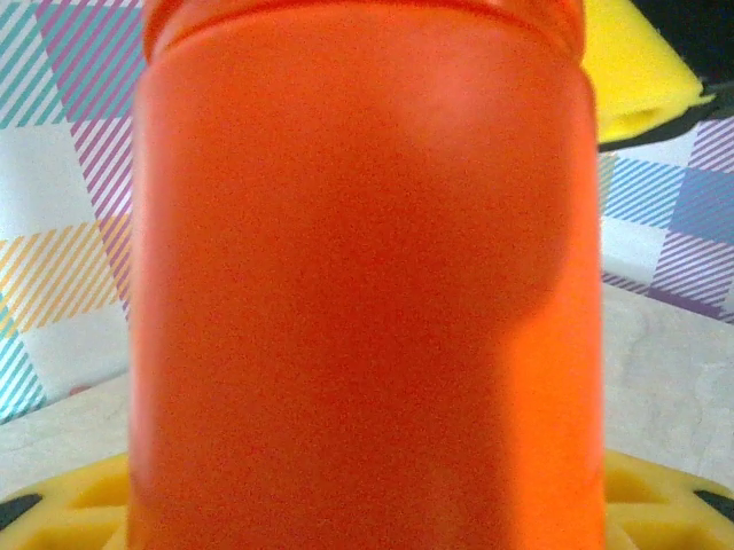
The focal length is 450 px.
**Question:** From the camera's viewpoint, is the point at (94, 177) closer in than the point at (562, 130)? True or false?
**Answer:** false

**Question:** So how far away from us is the point at (705, 337) in this picture in cm? No need to be exact.
**Answer:** The point at (705, 337) sits about 52 centimeters away.

**Question:** How far is the point at (94, 177) located from the point at (405, 125) in cm? No need to be exact.
**Answer:** I'd say 45 centimeters.

**Question:** I'd like to know which is nearer the camera: the point at (405, 125) or the point at (57, 488).
**Answer:** The point at (405, 125) is closest.

